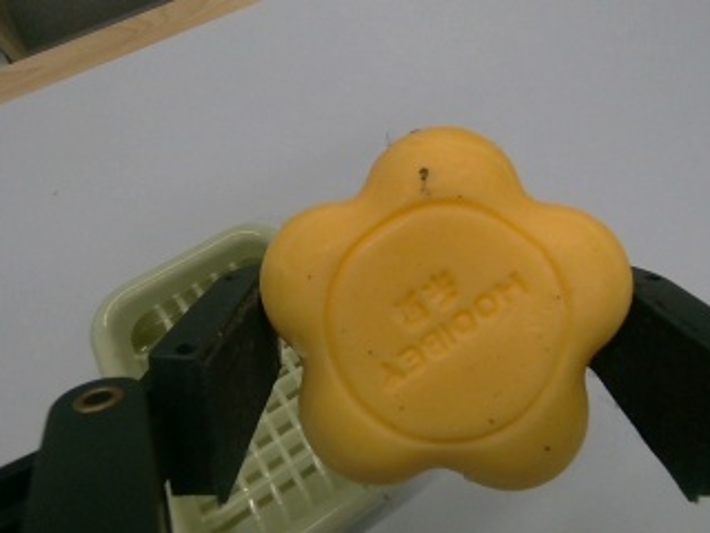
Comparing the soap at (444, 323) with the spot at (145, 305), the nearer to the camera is the soap at (444, 323).
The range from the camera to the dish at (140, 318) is 203 millimetres.
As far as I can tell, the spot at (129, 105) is 297 millimetres from the camera.
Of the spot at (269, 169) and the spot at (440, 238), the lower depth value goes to the spot at (440, 238).
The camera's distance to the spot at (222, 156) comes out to 271 millimetres.
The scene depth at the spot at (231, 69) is 305 millimetres.
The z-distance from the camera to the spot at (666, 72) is 274 millimetres.
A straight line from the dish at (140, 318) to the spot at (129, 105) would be 159 millimetres long.
